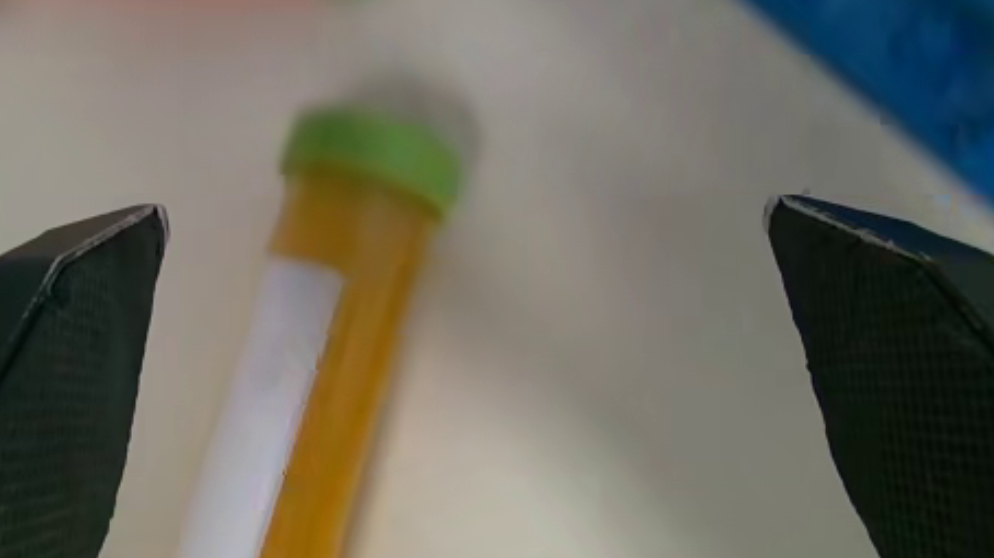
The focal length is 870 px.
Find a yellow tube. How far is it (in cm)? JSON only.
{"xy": [373, 180], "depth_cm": 15.8}
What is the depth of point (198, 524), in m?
0.144
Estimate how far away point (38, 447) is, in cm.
6.6
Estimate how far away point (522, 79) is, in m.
0.192
